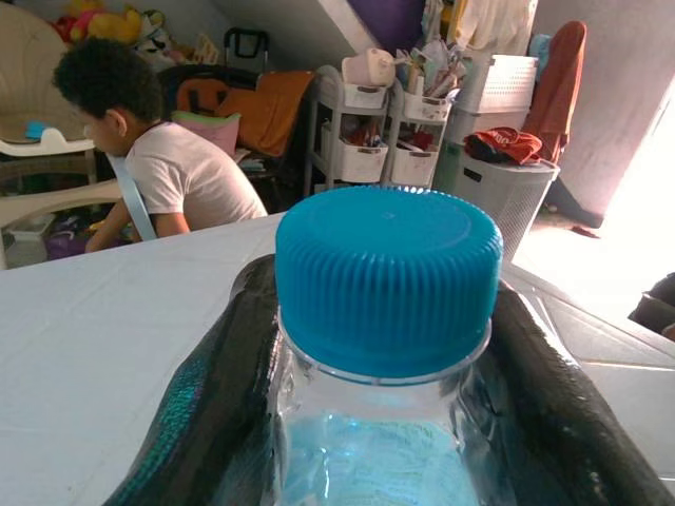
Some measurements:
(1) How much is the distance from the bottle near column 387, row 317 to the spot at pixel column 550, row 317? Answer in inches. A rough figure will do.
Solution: 17 in.
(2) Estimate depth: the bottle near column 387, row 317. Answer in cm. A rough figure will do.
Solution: 6 cm.
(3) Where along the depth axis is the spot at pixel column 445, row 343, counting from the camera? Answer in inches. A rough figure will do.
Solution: 2 in.
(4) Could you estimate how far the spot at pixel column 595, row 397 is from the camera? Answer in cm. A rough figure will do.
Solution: 6 cm.
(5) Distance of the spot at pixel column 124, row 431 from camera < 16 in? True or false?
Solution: True.
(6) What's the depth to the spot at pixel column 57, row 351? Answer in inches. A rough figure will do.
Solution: 12 in.
